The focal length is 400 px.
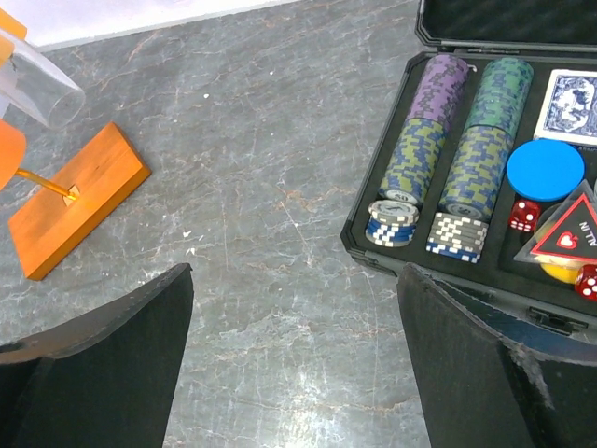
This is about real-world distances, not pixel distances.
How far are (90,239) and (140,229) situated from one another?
0.084 meters

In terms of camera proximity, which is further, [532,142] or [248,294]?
[248,294]

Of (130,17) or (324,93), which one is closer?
(324,93)

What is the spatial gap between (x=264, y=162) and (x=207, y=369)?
0.760 ft

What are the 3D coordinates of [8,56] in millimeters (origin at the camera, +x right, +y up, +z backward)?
(-298, 173, -413)

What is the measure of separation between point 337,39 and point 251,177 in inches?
8.13

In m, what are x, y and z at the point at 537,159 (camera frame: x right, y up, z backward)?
(0.179, 0.048, -0.299)

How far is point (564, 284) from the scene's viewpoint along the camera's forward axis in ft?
0.904

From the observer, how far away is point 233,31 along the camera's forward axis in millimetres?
584

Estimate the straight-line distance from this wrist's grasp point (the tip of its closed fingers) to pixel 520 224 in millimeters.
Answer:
217

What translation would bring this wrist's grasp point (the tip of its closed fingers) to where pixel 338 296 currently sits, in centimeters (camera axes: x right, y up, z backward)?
(3.8, -5.0, -22.7)

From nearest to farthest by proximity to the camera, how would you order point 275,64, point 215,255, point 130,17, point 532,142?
point 532,142, point 215,255, point 275,64, point 130,17

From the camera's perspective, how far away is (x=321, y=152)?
0.445 m

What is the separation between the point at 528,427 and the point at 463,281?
241 millimetres

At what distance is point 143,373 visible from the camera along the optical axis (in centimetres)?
10.0

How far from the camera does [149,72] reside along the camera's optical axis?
621 mm

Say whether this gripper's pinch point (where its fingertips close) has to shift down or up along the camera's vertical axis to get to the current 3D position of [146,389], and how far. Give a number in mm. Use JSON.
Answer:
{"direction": "down", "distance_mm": 25}

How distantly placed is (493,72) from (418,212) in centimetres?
13.1

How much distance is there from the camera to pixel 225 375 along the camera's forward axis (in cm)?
38.8

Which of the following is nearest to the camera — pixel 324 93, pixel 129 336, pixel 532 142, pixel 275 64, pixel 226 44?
pixel 129 336

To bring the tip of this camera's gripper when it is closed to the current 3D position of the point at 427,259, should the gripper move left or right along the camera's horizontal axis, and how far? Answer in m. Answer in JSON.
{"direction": "right", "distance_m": 0.100}

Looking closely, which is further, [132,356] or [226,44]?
[226,44]

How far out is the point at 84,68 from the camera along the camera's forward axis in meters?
0.697

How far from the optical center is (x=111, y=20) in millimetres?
705

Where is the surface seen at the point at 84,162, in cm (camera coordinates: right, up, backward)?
(-29.9, 8.5, -56.2)

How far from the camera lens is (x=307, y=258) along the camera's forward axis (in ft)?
1.323

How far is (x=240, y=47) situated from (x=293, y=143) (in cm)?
19.9
